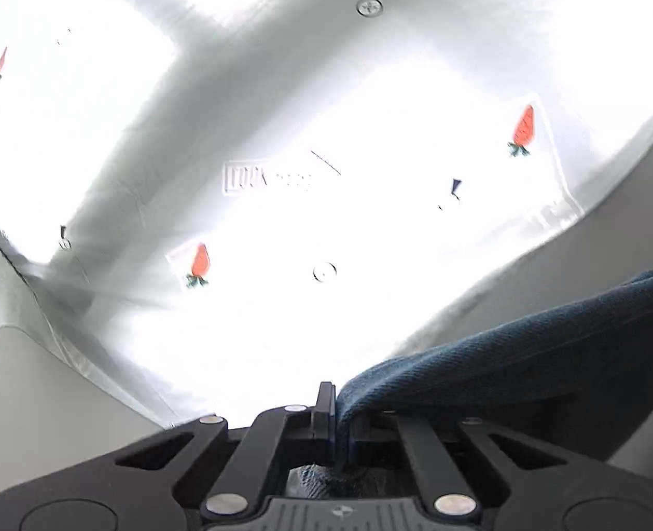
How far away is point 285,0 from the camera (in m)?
0.405

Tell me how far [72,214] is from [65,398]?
0.308 metres

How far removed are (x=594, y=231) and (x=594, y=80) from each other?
8.52 inches

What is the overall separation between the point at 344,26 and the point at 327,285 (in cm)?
34.7

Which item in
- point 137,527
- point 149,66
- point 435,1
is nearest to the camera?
point 137,527

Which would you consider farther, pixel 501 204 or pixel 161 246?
pixel 161 246

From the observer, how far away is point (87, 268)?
558 millimetres

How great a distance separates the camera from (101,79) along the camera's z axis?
0.454 metres

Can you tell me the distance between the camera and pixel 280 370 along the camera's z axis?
0.594 m

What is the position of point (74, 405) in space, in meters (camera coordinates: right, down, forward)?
(-0.431, 0.225, 0.522)

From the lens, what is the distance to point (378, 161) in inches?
18.39

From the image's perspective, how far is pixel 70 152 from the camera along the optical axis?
1.619 ft

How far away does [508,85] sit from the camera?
410 mm

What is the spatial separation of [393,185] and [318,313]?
21.0 cm

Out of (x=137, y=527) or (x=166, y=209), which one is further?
(x=166, y=209)

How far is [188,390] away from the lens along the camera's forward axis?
0.620 meters

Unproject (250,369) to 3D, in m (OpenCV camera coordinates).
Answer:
(-0.122, 0.165, 0.596)

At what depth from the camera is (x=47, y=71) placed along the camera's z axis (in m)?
0.447

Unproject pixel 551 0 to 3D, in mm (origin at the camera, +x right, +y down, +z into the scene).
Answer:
(286, -358, 353)

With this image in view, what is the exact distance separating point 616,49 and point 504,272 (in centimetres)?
39.1

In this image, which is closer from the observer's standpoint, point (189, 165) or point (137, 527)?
point (137, 527)

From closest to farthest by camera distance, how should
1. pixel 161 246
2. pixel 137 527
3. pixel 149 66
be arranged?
pixel 137 527
pixel 149 66
pixel 161 246

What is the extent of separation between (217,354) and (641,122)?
77.2 centimetres
